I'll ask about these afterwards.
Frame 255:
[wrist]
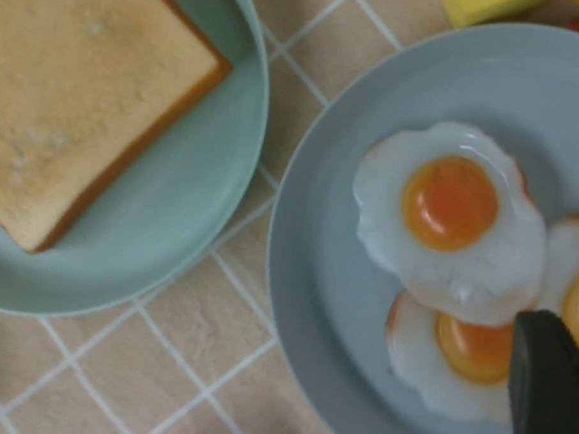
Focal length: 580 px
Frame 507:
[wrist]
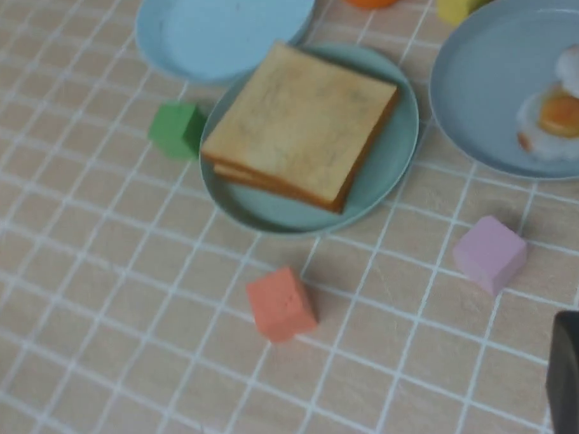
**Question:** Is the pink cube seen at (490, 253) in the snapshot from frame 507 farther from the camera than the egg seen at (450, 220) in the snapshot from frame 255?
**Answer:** yes

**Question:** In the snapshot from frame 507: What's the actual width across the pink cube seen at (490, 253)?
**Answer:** about 4.3 cm

